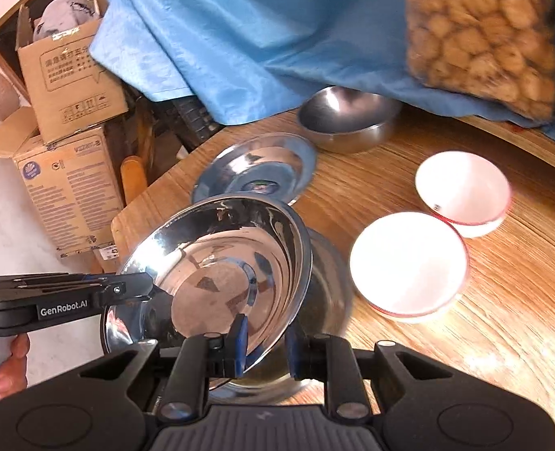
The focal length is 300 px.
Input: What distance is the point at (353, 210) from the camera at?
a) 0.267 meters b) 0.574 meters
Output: a) 0.267 meters
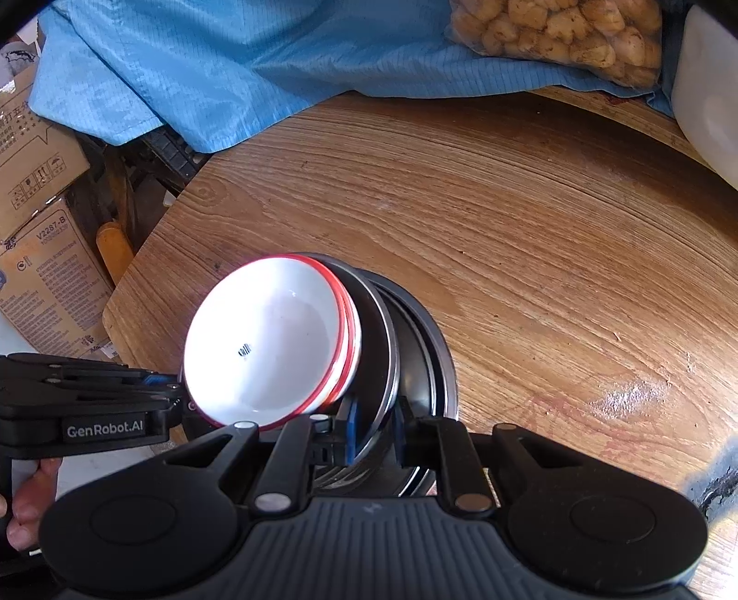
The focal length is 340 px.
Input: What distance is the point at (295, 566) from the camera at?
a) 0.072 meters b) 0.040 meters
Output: b) 0.040 meters
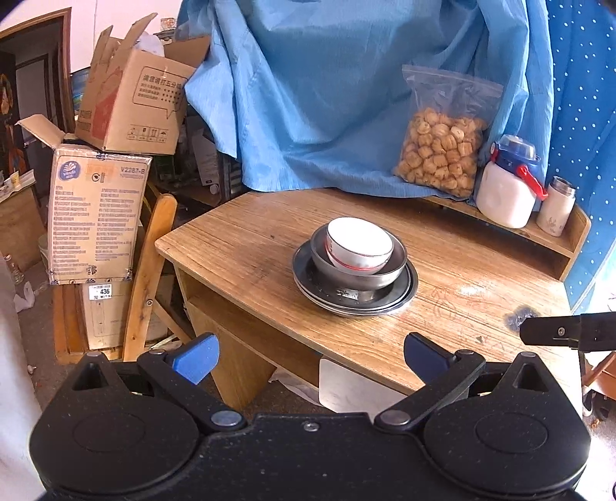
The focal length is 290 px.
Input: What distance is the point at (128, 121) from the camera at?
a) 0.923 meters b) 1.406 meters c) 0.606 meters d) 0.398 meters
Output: d) 0.398 meters
